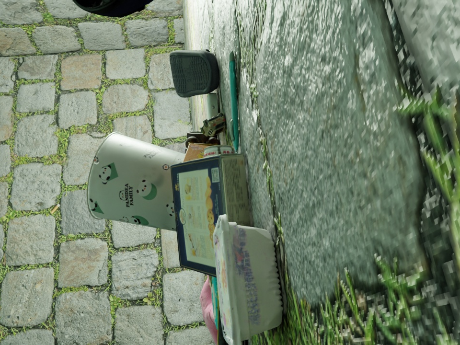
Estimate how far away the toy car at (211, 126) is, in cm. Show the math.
Edge pixels: (201, 131), (225, 119)
Actual size parallel to the image plane ≈ 5.5 cm
Size in the image = √((225 − 201)² + (131 − 119)²) = 27 px
Focal length ≈ 440 px
Distance = focal length × actual size / size in the image = 440 × 5.5 / 27 = 89.6 cm
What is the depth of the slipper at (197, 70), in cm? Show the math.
Edge pixels: (171, 73), (219, 73)
Actual size parallel to the image plane ≈ 11.0 cm
Size in the image = 219 − 171 = 48 px
Distance = focal length × actual size / size in the image = 440 × 11.0 / 48 = 100.8 cm
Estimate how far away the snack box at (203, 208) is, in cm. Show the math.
Edge pixels: (206, 157), (217, 276)
Actual size parallel to the image plane ≈ 18.8 cm
Size in the image = √((217 − 206)² + (276 − 157)²) = 120 px
Distance = focal length × actual size / size in the image = 440 × 18.8 / 120 = 68.9 cm
